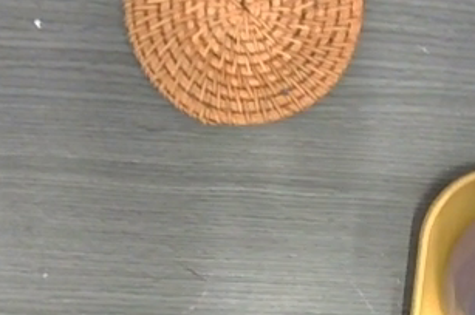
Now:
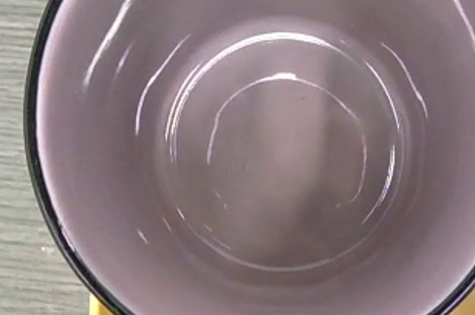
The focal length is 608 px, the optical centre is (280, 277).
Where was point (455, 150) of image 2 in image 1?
out of view
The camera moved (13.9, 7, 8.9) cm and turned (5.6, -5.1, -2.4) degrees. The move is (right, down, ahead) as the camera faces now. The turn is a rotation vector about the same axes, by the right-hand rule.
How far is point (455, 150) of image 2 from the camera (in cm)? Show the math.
Same point in image 1: out of view, so can't triangulate
Estimated depth ≈ 12.1 cm
